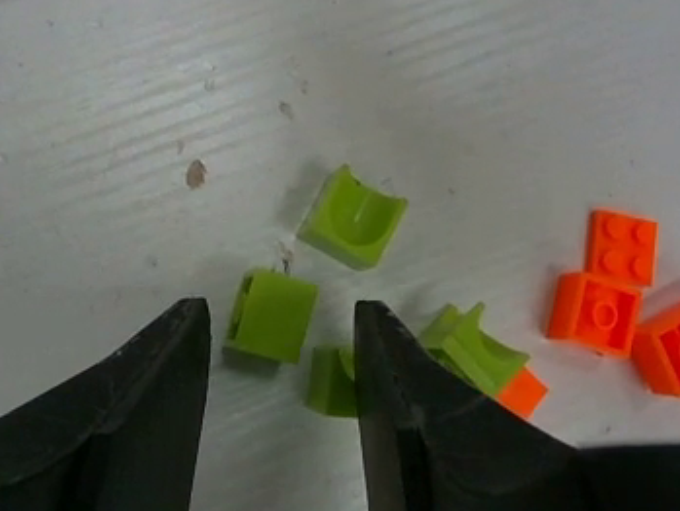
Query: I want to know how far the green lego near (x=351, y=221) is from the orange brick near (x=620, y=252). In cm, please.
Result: Around 6.7 cm, point to point.
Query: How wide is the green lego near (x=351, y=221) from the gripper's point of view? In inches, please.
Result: Approximately 0.7 in.
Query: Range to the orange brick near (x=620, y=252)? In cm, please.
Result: I'd estimate 17.7 cm.
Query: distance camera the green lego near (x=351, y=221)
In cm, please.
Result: Roughly 15.6 cm.
